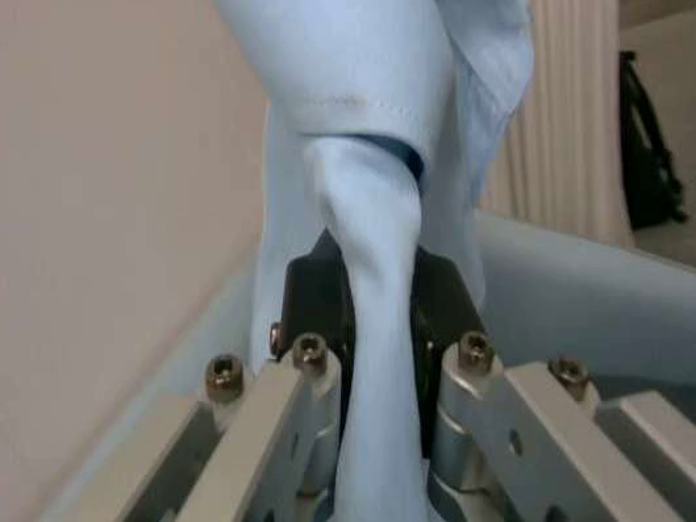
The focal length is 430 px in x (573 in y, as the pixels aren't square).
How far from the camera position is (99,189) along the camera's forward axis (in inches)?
19.83

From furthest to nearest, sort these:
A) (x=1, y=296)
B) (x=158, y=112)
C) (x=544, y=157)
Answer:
(x=544, y=157) > (x=158, y=112) > (x=1, y=296)

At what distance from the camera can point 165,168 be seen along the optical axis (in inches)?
22.96

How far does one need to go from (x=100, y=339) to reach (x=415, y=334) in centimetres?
50.8

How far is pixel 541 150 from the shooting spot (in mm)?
1195

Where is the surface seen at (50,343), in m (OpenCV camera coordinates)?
(-0.331, 0.069, 0.450)

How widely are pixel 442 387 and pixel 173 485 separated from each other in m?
0.060

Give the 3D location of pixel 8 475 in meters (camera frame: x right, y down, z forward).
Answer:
(-0.346, 0.164, 0.409)

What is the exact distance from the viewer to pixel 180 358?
1.945 feet

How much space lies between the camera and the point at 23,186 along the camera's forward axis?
17.03 inches

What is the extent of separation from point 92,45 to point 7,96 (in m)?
0.114

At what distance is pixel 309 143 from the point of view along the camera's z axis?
0.404ft

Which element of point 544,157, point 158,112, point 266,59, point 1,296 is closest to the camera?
point 266,59

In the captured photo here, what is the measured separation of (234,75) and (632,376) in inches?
30.18

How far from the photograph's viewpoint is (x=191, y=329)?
0.618m

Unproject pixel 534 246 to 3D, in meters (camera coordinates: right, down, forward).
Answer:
(0.304, -0.018, 0.713)

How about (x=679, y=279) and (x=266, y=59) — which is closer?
(x=266, y=59)

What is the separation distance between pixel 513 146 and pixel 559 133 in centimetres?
11.8

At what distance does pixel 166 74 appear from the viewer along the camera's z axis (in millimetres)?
591

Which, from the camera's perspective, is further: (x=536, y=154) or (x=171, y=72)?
(x=536, y=154)

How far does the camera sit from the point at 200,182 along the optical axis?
0.632 m

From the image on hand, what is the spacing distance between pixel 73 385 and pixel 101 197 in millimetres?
172
